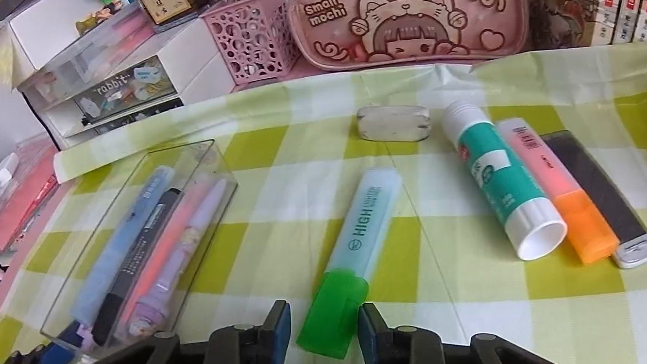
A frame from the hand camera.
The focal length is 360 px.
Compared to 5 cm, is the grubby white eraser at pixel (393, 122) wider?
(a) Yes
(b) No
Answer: (b) No
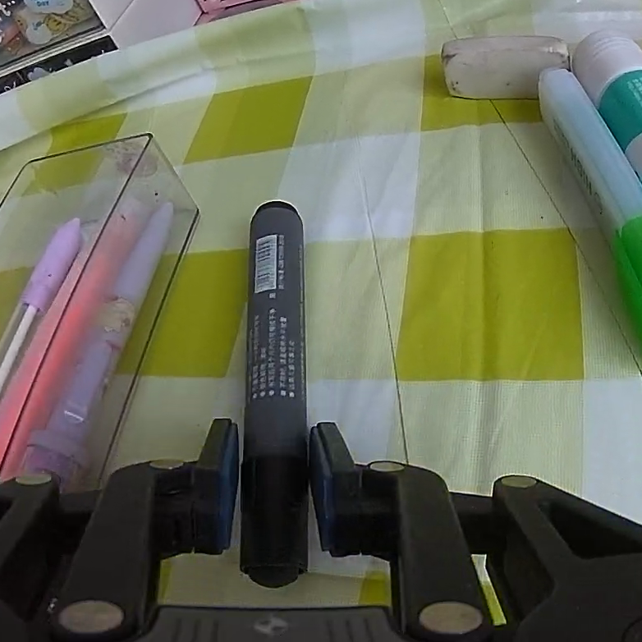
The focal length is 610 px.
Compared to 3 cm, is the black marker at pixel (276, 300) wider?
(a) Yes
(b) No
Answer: (b) No
